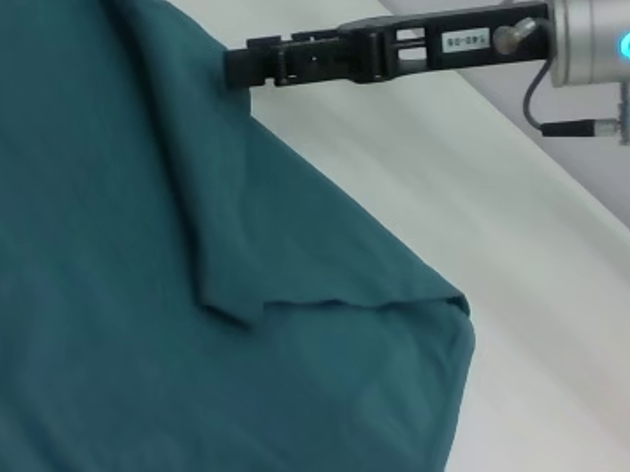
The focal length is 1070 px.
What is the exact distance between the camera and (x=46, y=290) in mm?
350

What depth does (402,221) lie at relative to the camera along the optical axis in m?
0.57

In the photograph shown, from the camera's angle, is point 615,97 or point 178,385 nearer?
point 178,385

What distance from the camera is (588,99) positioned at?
0.82 m

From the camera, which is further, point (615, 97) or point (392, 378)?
point (615, 97)

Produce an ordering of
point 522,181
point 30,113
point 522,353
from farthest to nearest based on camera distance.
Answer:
point 522,181 > point 522,353 > point 30,113

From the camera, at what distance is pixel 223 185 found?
473 millimetres

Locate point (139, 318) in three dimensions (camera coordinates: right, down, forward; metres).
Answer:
(-0.061, 0.029, 0.371)

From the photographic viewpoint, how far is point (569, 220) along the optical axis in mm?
752

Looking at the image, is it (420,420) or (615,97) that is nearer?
(420,420)

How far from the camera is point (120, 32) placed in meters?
0.52

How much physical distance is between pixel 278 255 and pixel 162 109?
0.09 m

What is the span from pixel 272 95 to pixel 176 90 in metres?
0.10

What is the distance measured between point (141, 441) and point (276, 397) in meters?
0.07

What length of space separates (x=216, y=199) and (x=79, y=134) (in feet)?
0.22

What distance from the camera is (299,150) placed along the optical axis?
56.1cm

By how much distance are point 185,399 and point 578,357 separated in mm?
295

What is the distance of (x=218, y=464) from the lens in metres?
0.34

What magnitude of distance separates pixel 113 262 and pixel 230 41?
10.09 inches

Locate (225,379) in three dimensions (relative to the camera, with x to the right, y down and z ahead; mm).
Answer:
(-31, 51, 378)

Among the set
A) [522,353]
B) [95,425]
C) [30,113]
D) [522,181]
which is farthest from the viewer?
[522,181]

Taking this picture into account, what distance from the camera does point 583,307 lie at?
64.9 centimetres

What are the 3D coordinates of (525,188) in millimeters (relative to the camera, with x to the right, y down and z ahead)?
(144, -33, 744)
